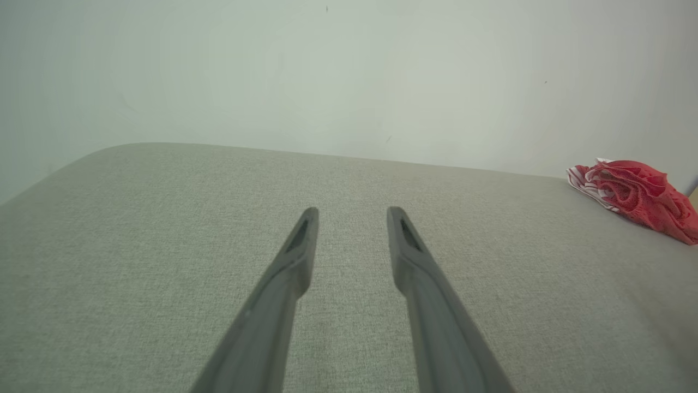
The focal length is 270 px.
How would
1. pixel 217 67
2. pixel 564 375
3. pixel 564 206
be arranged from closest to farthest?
pixel 564 375, pixel 564 206, pixel 217 67

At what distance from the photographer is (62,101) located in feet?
1.679

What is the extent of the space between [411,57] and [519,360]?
553 millimetres

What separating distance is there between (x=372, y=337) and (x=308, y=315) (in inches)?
1.87

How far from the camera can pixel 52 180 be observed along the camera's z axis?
0.985ft

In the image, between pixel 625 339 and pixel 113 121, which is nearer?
pixel 625 339

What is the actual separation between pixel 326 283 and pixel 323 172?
0.199 metres

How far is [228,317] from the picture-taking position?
17.7 cm

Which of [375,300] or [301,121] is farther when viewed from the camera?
[301,121]

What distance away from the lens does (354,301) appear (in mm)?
204

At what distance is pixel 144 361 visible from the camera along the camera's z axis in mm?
148

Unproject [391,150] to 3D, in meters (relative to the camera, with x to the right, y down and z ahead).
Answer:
(0.108, -0.094, 0.658)

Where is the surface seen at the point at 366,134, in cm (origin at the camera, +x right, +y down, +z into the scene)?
(4.3, -12.8, 62.9)

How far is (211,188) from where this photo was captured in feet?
1.009

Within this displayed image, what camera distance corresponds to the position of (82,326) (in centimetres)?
15.7

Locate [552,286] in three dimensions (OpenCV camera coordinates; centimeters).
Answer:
(19.9, 9.5, 25.2)

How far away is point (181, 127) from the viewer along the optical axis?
22.38 inches

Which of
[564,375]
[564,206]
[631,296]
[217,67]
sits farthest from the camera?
[217,67]

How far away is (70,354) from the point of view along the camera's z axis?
0.142 m

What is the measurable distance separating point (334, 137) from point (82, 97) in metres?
0.525

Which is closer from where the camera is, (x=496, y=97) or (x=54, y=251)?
(x=54, y=251)

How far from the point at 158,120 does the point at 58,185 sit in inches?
12.06

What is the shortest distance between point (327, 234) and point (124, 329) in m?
0.163
